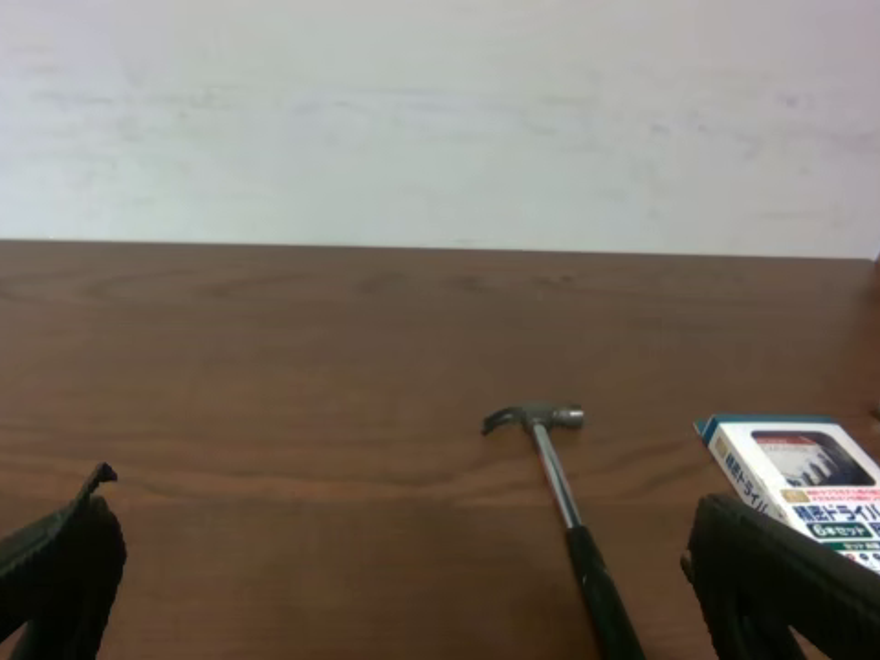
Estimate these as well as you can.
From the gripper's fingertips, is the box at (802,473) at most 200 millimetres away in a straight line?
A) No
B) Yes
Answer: A
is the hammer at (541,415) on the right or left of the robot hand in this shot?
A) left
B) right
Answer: B
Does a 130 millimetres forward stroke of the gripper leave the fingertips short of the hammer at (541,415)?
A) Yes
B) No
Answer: A
